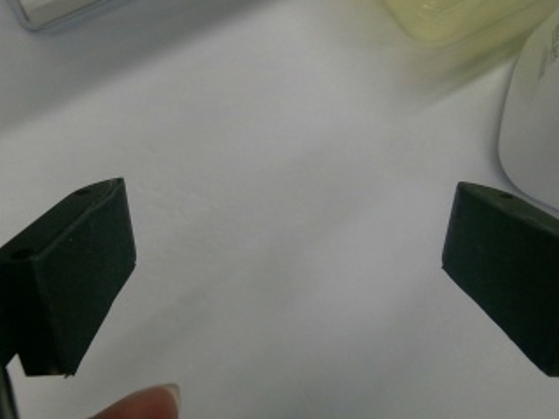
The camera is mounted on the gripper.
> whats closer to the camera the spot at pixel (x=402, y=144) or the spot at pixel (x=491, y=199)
The spot at pixel (x=491, y=199)
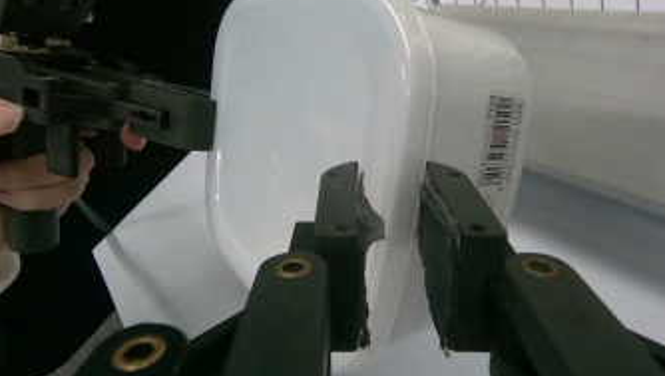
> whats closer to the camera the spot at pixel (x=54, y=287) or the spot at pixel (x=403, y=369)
The spot at pixel (x=403, y=369)
